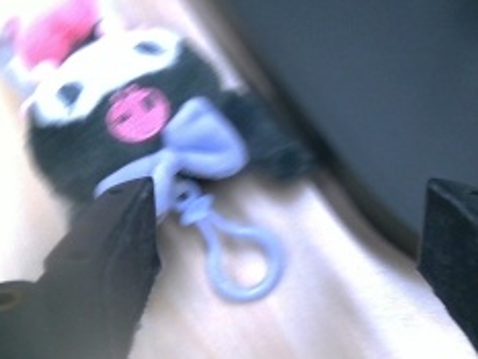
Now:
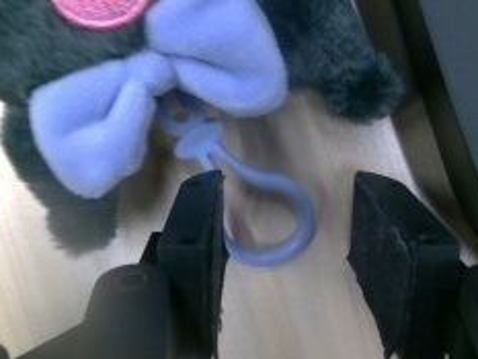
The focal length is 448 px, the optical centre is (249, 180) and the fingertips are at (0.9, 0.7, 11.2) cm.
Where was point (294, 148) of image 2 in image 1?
[256, 215]
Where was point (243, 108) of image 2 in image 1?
[221, 170]
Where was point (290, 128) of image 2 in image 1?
[250, 204]
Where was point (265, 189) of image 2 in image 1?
[243, 239]
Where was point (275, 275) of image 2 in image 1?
[259, 310]
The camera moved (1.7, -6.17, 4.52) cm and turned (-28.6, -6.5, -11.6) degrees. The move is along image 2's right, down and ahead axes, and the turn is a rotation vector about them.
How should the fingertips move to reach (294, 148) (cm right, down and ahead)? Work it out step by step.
Match in image 1: (256, 215)
Lens distortion: small
With the camera's turn undone = (256, 215) rotated by (28.6, 6.5, 11.6) degrees = (328, -13)
Parallax in y = -13 - 148 = -161 px
Pixels from centre = -13 - 180 = -193 px
Depth = (focal length * move down - pixels from centre * move ahead) / parallax = (448 * (-6.17) - (-193) * 4.52) / (-161) = (-2764.16 - (-872.36)) / (-161) = -1891.8 / (-161) = 11.8 cm
Right of the camera = (x - centre x) * depth / focal length = (294 - 249) * 11.8 / 448 = 1.2 cm
Down from the camera = (y - centre y) * depth / focal length = (148 - 180) * 11.8 / 448 = -0.8 cm
Offset = (right, down, depth) - fingertips = (1.2, -0.8, 11.8) - (0.9, 0.7, 11.2) = (0.3, -1.5, 0.6) cm
Would closing now pinch that exact spot? maybe
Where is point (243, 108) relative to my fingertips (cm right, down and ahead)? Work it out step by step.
Match in image 1: (221, 170)
Lens distortion: small
With the camera's turn undone = (221, 170) rotated by (28.6, 6.5, 11.6) degrees = (301, -77)
Parallax in y = -77 - 108 = -185 px
Pixels from centre = -77 - 180 = -257 px
Depth = (focal length * move down - pixels from centre * move ahead) / parallax = (448 * (-6.17) - (-257) * 4.52) / (-185) = (-2764.16 - (-1161.64)) / (-185) = -1602.52 / (-185) = 8.7 cm
Right of the camera = (x - centre x) * depth / focal length = (243 - 249) * 8.7 / 448 = -0.1 cm
Down from the camera = (y - centre y) * depth / focal length = (108 - 180) * 8.7 / 448 = -1.4 cm
Offset = (right, down, depth) - fingertips = (-0.1, -1.4, 8.7) - (0.9, 0.7, 11.2) = (-1.0, -2.1, -2.5) cm
Would closing now pinch that exact spot? no
